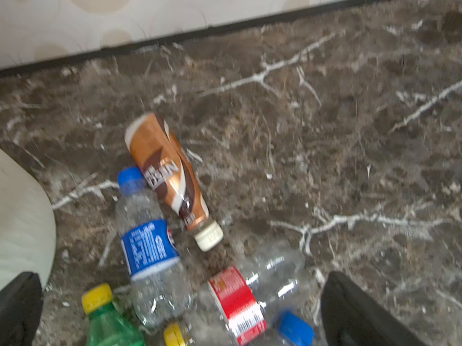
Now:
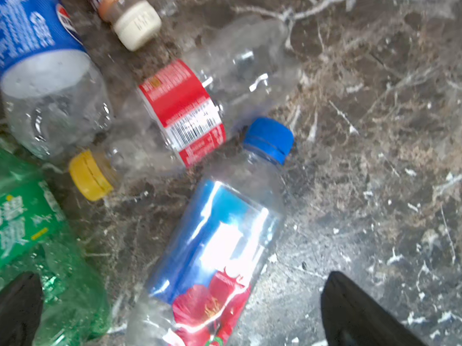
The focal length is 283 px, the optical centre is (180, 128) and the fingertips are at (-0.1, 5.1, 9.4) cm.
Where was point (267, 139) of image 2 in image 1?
[294, 332]
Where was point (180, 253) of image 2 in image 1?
out of view
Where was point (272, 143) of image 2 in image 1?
[298, 336]
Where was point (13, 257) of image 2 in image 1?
out of view
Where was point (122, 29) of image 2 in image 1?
[200, 240]
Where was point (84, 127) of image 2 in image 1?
[177, 310]
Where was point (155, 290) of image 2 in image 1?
out of view
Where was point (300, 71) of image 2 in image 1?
[318, 272]
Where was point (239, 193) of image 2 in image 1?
out of view
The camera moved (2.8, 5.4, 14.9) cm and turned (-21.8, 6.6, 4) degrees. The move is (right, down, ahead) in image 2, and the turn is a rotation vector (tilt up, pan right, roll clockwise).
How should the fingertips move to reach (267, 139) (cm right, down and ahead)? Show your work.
Match in image 1: (294, 332)
Lens distortion: small, but non-square pixels can throw off triangulation
Depth by eye ≈ 18.4 cm
Right of the camera = (x - centre x) * depth / focal length = (267 - 180) * 18.4 / 283 = 5.7 cm
Down from the camera = (y - centre y) * depth / focal length = (139 - 128) * 18.4 / 283 = 0.7 cm
Offset = (right, down, depth) - fingertips = (5.7, 0.7, 18.4) - (-0.1, 5.1, 9.4) = (5.8, -4.4, 9.0) cm
If I closed now, would that point be between the fingertips? no
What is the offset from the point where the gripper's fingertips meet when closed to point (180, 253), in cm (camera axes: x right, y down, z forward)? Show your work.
Match in image 1: out of view, so can't triangulate
Depth by eye ≈ 16.9 cm
Right of the camera ≈ 0.0 cm
Down from the camera ≈ 7.0 cm
Offset = (right, down, depth) - fingertips = (0.0, 7.0, 16.9) - (-0.1, 5.1, 9.4) = (0.1, 1.9, 7.5) cm
If I closed now, would that point be between the fingertips? no
